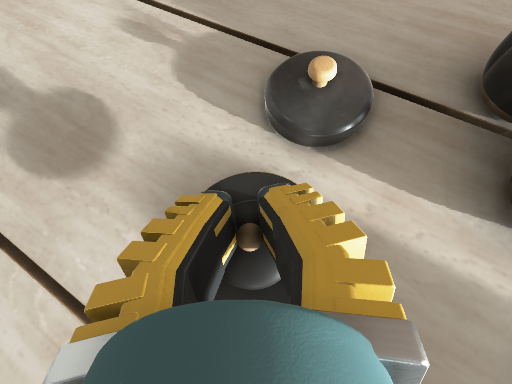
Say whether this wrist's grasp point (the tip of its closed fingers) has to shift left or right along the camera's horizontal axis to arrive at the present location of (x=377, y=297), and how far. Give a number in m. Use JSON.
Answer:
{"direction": "right", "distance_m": 0.036}

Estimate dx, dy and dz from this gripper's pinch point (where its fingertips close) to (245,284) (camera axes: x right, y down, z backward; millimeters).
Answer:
(-1, 32, -11)

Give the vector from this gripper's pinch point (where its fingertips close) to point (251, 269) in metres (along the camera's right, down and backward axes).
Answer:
(0.002, 0.024, -0.011)

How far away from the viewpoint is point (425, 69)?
22.3cm

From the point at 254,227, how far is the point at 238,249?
19mm

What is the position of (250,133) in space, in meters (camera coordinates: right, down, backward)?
(-0.005, -0.052, -0.215)

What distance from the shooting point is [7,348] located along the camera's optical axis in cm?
17.0

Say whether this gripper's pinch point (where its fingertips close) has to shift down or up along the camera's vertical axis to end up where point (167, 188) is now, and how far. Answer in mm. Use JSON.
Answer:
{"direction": "up", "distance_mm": 19}

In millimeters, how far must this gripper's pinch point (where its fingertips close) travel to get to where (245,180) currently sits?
43

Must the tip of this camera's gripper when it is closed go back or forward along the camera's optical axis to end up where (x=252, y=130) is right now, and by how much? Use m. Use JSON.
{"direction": "forward", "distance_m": 0.099}

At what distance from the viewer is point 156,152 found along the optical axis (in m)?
0.216

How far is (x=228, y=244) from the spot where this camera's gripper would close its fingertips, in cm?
1.2

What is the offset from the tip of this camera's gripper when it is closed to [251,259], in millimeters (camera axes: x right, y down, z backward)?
(2, 19, -12)

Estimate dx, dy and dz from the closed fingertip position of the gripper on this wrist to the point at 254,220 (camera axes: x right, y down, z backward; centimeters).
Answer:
(0.3, -0.1, -1.9)

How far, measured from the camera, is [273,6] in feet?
0.888

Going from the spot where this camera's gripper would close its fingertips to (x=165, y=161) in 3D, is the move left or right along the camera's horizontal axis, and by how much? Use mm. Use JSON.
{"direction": "left", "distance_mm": 75}

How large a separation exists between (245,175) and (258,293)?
0.070m

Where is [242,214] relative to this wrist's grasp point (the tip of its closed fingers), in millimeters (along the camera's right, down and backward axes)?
(-4, -4, -22)

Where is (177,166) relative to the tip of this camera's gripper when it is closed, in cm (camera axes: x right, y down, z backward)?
(-6.4, -3.9, -9.2)
